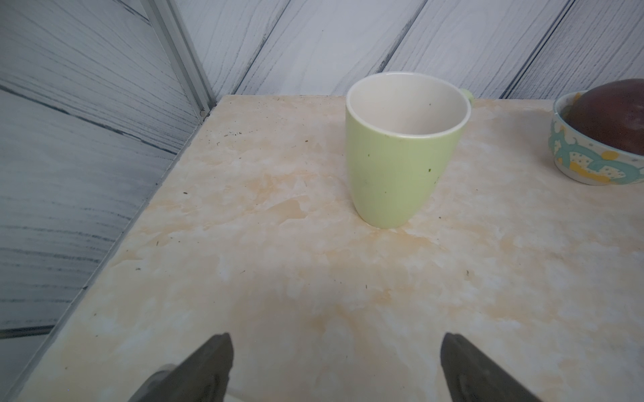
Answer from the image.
the dark fruit seen at (593, 109) distance from viewpoint: 21.7 centimetres.
sideways offset of the pale green mug seen at (408, 111) from fingertips: 6.6 centimetres to the right.
fingertip-to-patterned bowl seen at (591, 162) distance: 29.1 centimetres.
alignment offset from the gripper axis to the dark fruit seen at (593, 109): 25.7 centimetres to the right, then 7.1 centimetres up.
the pale green mug seen at (408, 111) depth along approach from the jaw tips: 13.8 centimetres.
